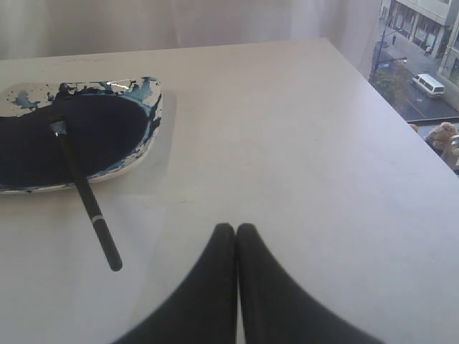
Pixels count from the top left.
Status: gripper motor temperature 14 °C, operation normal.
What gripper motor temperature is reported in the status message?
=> 14 °C
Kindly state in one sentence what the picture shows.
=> The picture shows a pale tabletop with a dark, white-rimmed plate or tray and a long black-handled object resting partly on it, with a dark gripper at the bottom edge.
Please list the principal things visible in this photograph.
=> Pale table, dark plate or tray, black-handled object, dark gripper, white vehicle
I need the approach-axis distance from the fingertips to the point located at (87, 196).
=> 183 millimetres.
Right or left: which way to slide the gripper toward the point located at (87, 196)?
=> Left.
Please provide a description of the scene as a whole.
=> A pale, mostly empty surface occupies the greater part of the view, with a dark dish or tray with a white and blue rim at the left and a slender black object lying across its edge. A dark gripper extends upward from the bottom of the frame. Beyond the surface at the upper right, a white vehicle and part of a building are visible.
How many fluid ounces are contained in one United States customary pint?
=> 16 fluid ounces
